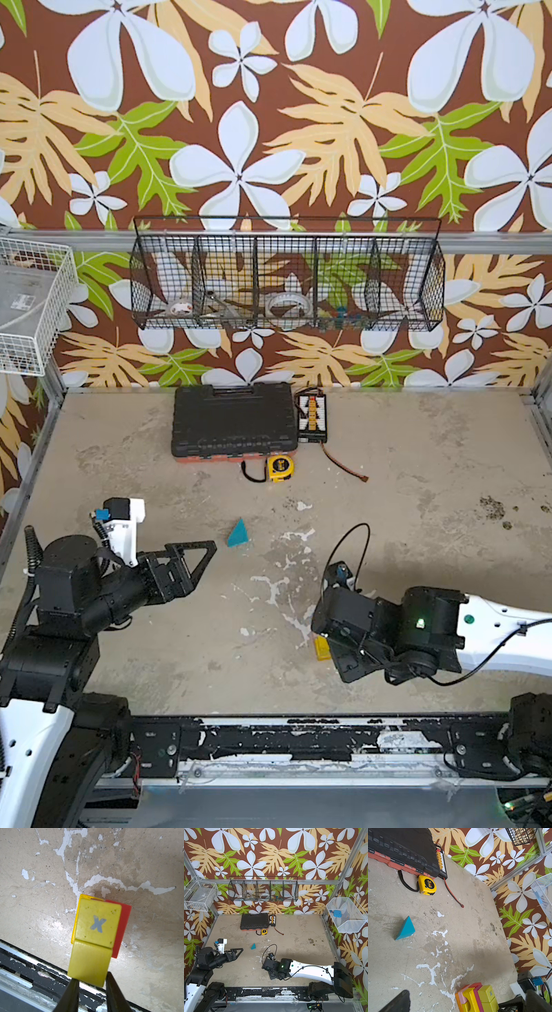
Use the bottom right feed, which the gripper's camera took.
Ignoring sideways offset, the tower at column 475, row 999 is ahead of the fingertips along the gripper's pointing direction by 14.1 centimetres.
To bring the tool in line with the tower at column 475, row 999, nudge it right.
